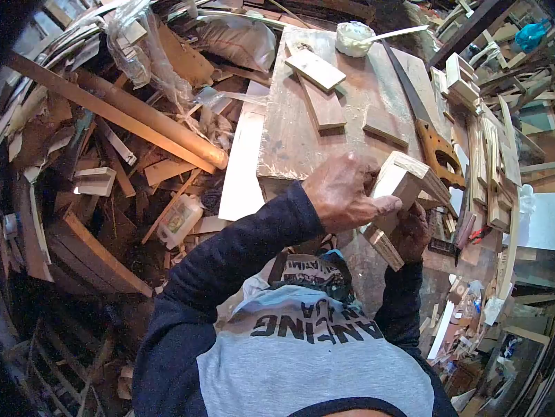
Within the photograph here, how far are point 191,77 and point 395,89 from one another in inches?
37.67

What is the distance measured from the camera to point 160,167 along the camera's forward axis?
111.0cm

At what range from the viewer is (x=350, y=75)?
0.374m

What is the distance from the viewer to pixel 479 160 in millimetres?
398

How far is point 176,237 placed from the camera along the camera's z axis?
3.872 ft

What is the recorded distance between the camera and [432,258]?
1.380ft

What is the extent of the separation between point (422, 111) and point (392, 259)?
359 mm

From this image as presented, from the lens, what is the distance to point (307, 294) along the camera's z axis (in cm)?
34.8

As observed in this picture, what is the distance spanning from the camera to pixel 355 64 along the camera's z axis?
0.378m

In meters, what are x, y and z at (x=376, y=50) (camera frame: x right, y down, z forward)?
(0.241, -0.408, 0.390)

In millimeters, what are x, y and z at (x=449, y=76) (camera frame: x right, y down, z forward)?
(511, -416, 392)

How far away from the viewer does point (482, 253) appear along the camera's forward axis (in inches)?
16.31

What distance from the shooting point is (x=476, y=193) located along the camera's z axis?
399 millimetres

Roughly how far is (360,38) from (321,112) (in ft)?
0.871

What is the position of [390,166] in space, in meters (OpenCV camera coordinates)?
(0.137, -0.053, 0.232)
